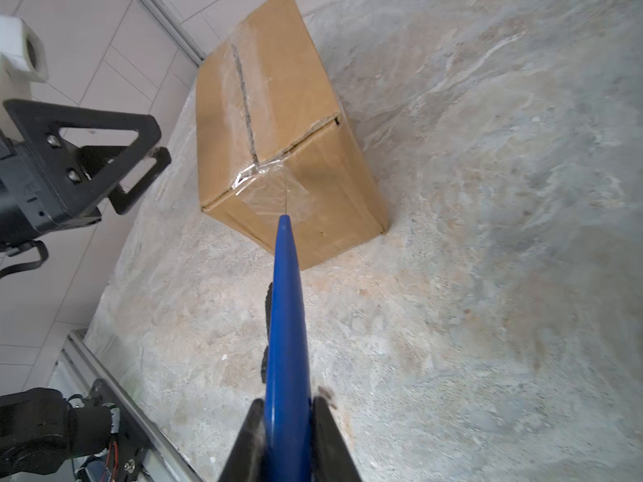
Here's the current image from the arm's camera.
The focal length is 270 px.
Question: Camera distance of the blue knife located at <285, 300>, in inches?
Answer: 3.8 in

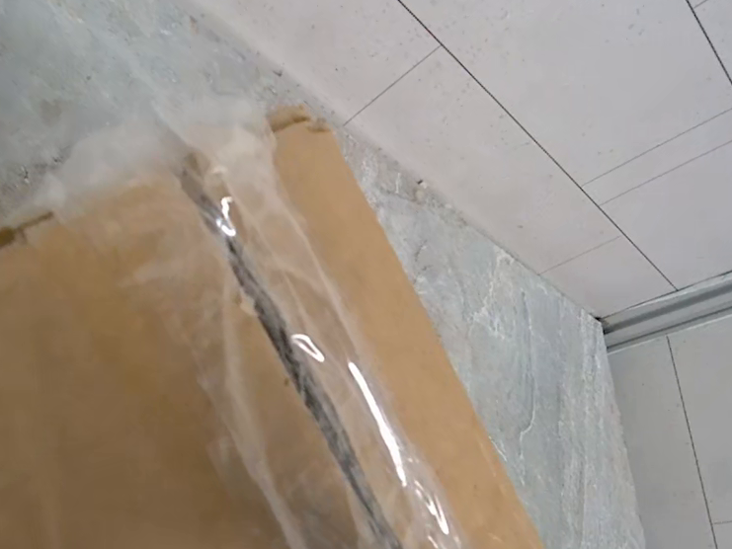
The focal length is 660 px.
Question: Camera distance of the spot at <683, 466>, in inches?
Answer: 30.0 in

